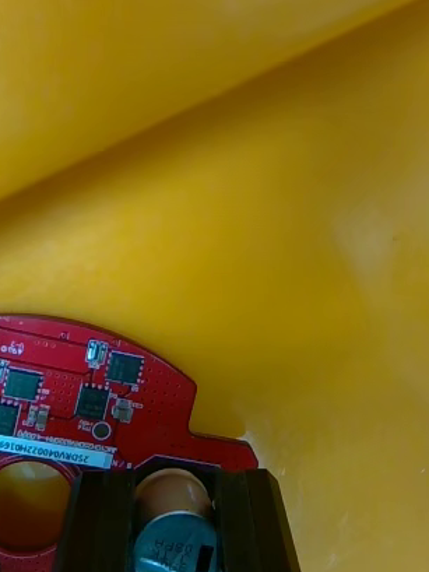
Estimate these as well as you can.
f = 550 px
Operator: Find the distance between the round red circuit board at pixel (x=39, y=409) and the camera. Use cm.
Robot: 10.7
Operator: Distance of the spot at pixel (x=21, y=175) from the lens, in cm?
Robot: 9.3
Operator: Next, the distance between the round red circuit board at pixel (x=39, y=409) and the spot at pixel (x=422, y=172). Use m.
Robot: 0.088
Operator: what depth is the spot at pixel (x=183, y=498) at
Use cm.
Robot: 10.1
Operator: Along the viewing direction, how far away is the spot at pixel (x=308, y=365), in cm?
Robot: 11.8
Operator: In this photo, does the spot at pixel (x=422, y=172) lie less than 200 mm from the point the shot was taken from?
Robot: yep
